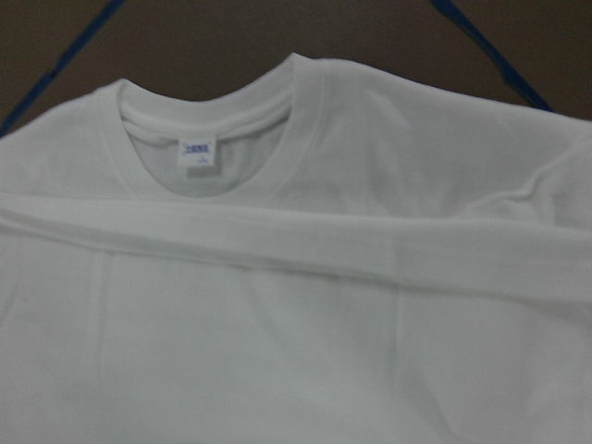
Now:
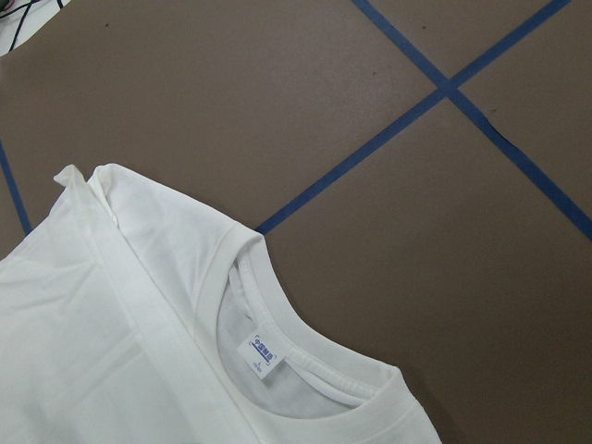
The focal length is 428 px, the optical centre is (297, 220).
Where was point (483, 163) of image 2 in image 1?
out of view
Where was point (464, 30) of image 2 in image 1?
out of view
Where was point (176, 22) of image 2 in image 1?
out of view
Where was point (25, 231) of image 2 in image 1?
out of view
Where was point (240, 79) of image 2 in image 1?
out of view
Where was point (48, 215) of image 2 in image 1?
out of view
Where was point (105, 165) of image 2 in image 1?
out of view
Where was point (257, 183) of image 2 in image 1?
out of view
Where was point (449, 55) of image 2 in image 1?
out of view
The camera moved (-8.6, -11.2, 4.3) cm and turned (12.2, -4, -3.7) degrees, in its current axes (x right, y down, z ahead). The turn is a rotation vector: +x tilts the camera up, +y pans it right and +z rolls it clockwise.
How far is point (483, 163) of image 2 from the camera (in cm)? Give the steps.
Same point in image 1: out of view, so can't triangulate
Estimated depth ≈ 31.1 cm
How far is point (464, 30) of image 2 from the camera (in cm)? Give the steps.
Same point in image 1: out of view, so can't triangulate
Estimated depth ≈ 34.2 cm
